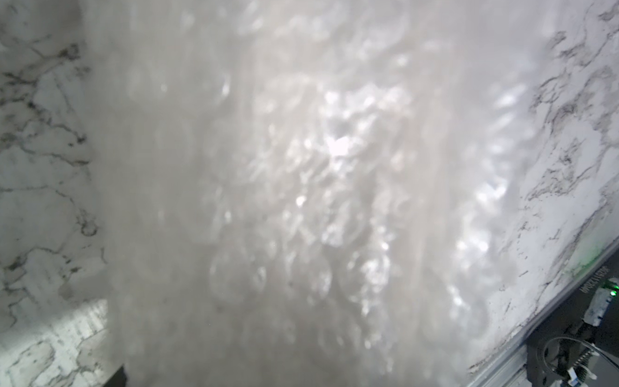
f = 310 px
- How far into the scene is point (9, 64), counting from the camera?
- 2.9 in.
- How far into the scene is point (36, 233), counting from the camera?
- 3.3 in.
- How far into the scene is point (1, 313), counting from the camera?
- 3.3 in.
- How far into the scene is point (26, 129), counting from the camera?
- 3.1 in.
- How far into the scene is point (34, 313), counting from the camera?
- 3.5 in.
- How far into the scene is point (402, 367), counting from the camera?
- 5.9 in.
